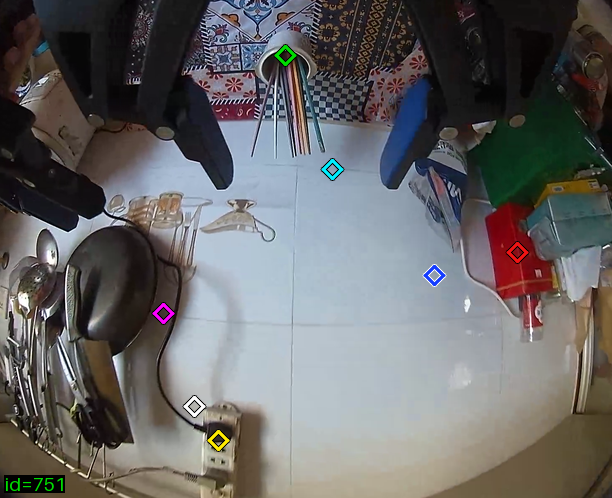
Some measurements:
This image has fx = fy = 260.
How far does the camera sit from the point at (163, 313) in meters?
It's about 0.376 m away.
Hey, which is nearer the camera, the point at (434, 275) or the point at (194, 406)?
The point at (194, 406) is nearer.
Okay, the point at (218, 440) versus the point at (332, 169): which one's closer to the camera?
The point at (218, 440) is nearer the lens.
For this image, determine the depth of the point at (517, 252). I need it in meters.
I'd say 0.376 m.
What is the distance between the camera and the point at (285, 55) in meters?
0.353 m.
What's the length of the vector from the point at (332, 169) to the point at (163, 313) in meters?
About 0.408 m apart.
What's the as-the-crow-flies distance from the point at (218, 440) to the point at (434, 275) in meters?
It's about 0.457 m.
